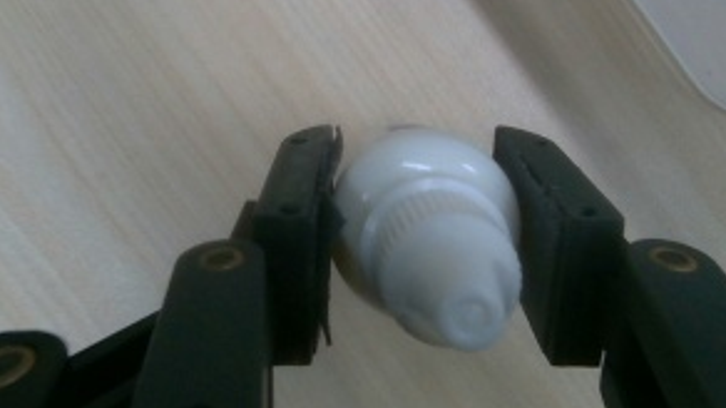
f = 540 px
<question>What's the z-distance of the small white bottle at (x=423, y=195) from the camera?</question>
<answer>Roughly 77 mm.</answer>
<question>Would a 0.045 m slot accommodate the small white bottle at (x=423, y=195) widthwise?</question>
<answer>Yes</answer>
